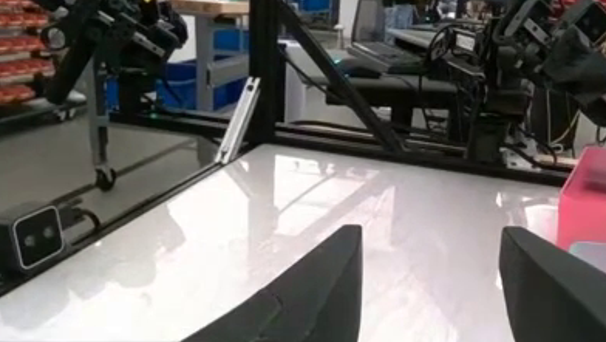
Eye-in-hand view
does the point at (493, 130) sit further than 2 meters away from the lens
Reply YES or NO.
NO
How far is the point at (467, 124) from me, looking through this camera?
75 centimeters
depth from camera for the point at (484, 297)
46 centimeters
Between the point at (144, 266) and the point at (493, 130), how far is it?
51 centimeters
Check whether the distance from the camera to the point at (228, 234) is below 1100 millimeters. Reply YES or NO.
YES
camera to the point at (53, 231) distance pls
48 centimeters
